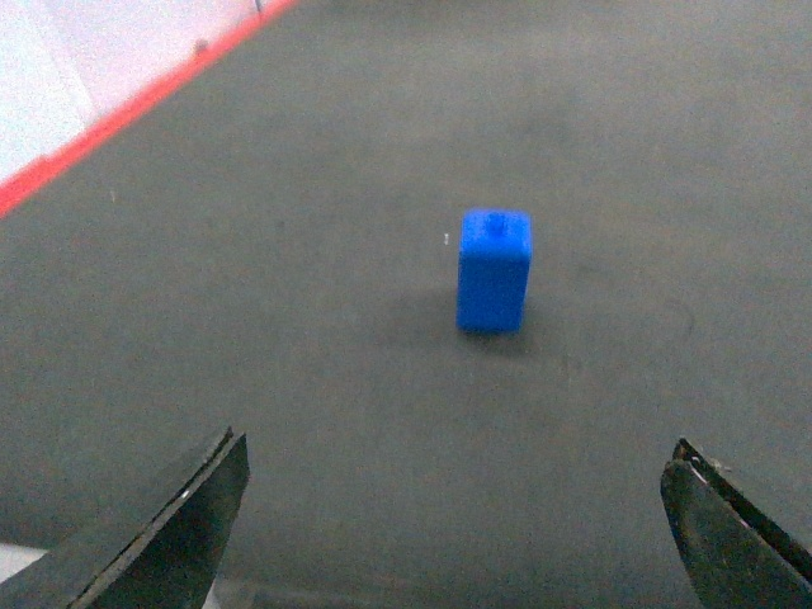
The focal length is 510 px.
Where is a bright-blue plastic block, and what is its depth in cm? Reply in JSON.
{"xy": [495, 270], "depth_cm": 32.1}
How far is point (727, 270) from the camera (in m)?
0.401
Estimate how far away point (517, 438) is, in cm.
30.1
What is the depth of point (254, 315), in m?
0.384
